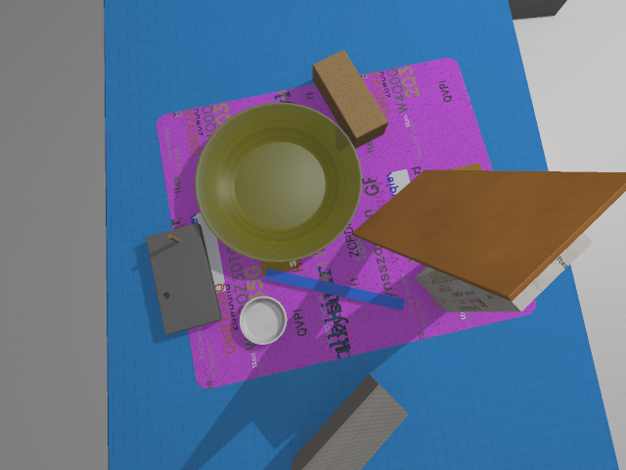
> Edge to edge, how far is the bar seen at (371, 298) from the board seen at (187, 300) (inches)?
2.1 inches
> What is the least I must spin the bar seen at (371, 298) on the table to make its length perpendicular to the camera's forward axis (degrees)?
13°
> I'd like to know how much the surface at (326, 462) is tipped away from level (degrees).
0°
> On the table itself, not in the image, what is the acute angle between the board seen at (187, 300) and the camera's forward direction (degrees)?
16°
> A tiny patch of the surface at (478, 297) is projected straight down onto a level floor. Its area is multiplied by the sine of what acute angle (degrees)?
0°
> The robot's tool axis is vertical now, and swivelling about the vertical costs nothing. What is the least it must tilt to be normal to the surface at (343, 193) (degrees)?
30°
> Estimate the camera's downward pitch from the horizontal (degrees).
79°
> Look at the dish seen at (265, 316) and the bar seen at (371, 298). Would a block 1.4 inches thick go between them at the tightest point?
no
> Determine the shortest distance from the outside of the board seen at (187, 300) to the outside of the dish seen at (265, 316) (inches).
0.8 inches
